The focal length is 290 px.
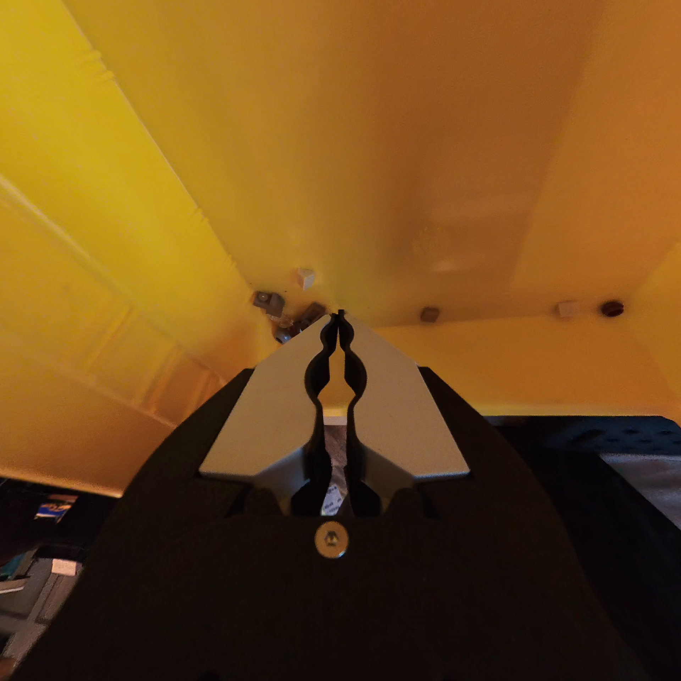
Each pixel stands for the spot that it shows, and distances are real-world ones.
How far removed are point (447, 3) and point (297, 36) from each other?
3.8 cm

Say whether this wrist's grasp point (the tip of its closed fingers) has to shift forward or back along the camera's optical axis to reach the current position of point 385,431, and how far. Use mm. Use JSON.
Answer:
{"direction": "back", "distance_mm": 79}

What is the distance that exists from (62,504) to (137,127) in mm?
3099

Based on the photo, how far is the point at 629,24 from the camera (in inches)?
2.70

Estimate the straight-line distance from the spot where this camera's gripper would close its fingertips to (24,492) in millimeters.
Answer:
2934

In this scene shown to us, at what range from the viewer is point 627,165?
9.3cm

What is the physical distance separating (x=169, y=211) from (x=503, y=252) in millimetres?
135

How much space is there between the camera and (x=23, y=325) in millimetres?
68

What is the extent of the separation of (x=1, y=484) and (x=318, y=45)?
9.175 ft

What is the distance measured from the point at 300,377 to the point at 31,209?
7.9 centimetres

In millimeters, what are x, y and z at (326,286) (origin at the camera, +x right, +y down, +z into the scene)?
(-7, -28, 148)

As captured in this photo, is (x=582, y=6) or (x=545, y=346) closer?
(x=582, y=6)

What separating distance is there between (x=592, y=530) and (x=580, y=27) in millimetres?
331

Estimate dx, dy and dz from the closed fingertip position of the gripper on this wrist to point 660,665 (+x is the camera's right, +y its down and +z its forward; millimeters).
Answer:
(226, 244, 49)

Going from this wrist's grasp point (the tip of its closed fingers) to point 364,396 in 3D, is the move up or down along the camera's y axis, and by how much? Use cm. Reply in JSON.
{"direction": "down", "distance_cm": 3.1}

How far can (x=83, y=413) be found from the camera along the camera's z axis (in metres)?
0.08

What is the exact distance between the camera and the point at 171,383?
0.354 ft

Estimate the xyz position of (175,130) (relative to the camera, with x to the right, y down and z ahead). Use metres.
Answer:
(-0.055, -0.070, 0.095)

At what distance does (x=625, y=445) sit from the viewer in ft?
0.78

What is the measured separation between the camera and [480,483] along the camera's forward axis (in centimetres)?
6.3

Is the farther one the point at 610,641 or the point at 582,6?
the point at 582,6

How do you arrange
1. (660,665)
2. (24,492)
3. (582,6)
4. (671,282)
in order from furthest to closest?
(24,492) → (660,665) → (671,282) → (582,6)

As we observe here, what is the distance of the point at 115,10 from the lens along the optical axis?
74 mm

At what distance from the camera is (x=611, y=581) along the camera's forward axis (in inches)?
8.81

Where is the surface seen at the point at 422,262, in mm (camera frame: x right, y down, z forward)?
(37, -36, 130)

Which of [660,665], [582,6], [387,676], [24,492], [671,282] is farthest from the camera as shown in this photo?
[24,492]
